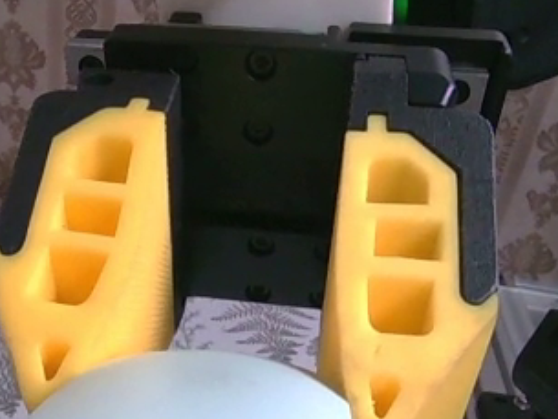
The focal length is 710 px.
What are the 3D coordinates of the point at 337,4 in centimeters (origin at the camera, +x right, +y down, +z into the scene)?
(1.2, -4.3, 15.6)

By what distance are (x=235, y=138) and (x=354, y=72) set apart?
28 mm

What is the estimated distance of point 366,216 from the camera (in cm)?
12.0

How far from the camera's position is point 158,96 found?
0.138 metres

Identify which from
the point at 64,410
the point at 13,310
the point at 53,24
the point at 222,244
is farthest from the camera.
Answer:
the point at 53,24

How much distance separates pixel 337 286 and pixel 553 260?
2.395 ft

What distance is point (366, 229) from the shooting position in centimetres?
11.9

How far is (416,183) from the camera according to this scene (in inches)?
5.01

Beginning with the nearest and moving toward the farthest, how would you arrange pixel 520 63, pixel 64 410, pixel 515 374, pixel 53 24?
pixel 64 410 < pixel 520 63 < pixel 515 374 < pixel 53 24

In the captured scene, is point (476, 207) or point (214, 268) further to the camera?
point (214, 268)

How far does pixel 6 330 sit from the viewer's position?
10.8cm

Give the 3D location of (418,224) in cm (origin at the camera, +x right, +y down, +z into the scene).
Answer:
(2.3, 0.3, 12.0)

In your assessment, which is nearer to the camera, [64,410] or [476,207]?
[64,410]

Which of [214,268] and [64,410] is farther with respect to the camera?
[214,268]

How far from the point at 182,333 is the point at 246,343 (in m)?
0.057

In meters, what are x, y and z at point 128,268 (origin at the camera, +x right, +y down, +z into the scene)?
(-0.024, 0.010, 0.113)

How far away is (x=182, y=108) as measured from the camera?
0.152 meters

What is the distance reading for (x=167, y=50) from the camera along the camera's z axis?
14.6cm

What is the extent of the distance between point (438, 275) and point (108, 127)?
6.3 cm

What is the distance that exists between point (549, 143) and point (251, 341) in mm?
353

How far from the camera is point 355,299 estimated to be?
0.111m

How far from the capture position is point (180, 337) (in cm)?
61.0
